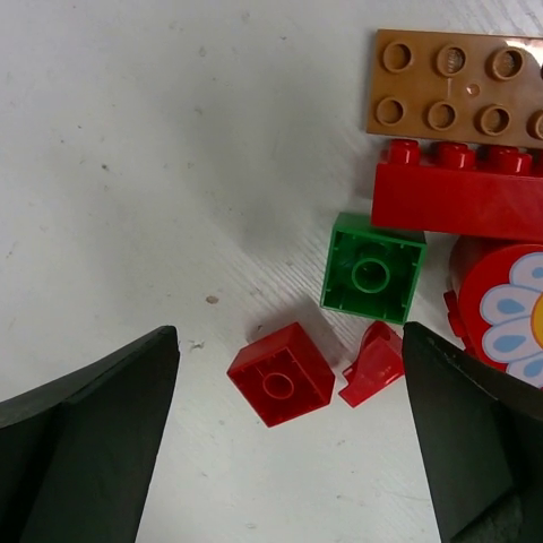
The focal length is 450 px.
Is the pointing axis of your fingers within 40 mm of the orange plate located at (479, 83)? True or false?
False.
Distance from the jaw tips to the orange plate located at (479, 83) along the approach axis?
Roughly 49 mm.
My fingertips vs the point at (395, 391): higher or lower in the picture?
Higher.
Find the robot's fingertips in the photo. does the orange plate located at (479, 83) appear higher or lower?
Higher.
